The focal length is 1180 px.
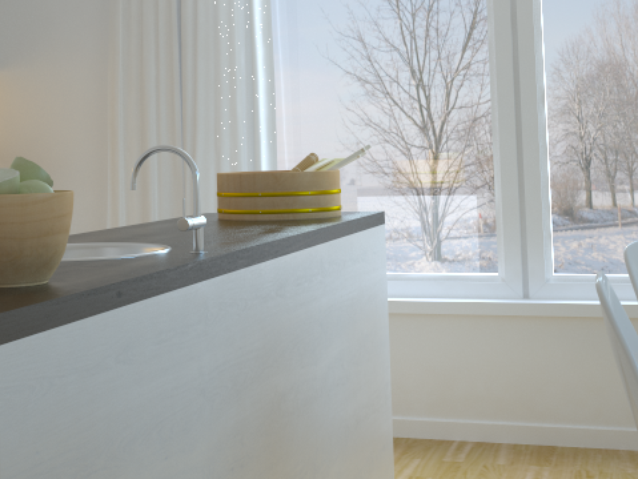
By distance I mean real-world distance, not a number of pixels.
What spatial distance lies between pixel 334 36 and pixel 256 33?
34 cm

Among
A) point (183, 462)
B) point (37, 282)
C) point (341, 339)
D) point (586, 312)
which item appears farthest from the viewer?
point (586, 312)

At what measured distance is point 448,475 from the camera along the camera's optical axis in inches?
170

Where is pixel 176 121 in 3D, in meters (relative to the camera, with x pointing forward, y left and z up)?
(4.93, 0.60, 0.49)

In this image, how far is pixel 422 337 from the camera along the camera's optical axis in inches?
190

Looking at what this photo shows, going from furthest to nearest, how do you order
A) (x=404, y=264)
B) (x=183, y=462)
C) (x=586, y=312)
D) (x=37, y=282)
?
1. (x=404, y=264)
2. (x=586, y=312)
3. (x=183, y=462)
4. (x=37, y=282)

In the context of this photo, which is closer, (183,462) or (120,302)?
(120,302)

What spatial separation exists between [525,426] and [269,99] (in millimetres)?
1628

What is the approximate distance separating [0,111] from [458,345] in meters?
2.26

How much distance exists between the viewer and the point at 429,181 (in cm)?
487

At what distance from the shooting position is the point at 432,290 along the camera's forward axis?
4.87m

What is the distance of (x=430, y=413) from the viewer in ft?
15.9

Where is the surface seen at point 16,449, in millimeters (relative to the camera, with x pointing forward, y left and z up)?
(1525, 387, -267)

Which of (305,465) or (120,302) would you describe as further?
(305,465)

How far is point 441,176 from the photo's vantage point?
4855mm

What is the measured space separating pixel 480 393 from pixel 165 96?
1751 millimetres

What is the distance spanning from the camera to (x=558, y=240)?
15.6ft

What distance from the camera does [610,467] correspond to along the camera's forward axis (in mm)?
4421

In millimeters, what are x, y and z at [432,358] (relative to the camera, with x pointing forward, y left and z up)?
(4833, -442, -463)

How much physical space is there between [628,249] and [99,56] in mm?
2855

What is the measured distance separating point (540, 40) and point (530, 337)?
1.16m

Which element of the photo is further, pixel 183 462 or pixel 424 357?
pixel 424 357

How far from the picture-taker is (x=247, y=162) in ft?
16.1
